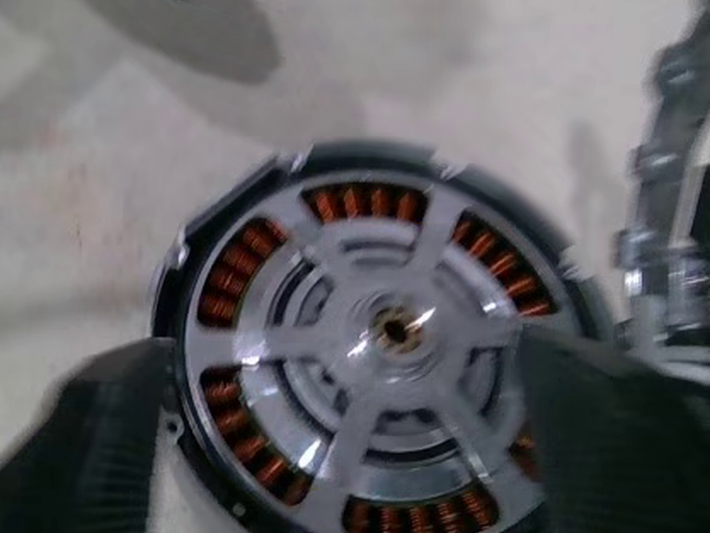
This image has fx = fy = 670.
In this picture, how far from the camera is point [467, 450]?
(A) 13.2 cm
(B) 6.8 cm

(A)

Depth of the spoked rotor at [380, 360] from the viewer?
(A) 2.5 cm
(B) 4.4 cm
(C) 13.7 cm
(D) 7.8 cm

(C)

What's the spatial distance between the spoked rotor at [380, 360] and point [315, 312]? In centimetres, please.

1.7 cm

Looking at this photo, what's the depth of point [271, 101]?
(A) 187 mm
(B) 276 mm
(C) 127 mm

(A)

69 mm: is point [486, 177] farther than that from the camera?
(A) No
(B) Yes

(B)

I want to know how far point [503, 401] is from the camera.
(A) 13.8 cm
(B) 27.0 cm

(A)

